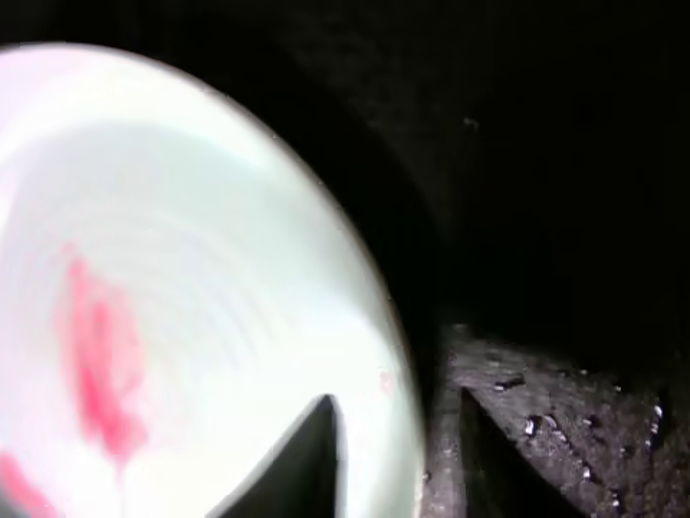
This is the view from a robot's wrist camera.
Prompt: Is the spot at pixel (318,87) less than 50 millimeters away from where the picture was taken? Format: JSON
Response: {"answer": false}

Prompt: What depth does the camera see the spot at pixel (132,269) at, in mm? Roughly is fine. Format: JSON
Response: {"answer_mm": 140}

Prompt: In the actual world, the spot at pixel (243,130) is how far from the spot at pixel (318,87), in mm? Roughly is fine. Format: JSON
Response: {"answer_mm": 22}

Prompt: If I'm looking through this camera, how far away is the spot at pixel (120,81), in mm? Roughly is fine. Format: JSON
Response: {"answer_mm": 124}

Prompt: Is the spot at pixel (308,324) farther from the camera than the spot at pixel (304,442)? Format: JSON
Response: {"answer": true}

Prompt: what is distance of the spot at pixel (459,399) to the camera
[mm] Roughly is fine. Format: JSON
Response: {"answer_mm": 116}

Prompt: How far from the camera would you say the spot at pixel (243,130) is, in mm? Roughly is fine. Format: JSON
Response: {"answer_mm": 120}

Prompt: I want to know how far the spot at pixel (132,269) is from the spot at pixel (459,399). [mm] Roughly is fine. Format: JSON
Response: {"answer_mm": 98}

